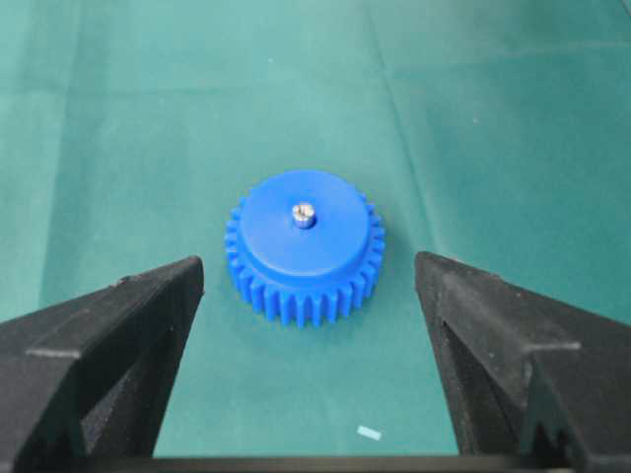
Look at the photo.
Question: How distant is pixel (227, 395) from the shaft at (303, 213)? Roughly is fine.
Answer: 0.11 m

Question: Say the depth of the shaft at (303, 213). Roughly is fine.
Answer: 0.35 m

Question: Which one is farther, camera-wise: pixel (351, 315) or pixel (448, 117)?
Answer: pixel (448, 117)

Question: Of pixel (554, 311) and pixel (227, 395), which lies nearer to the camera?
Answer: pixel (554, 311)

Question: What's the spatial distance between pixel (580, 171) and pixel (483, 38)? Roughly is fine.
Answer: 0.14 m

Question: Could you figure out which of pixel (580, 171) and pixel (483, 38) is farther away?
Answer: pixel (483, 38)

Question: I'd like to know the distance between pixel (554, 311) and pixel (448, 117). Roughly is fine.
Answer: 0.36 m

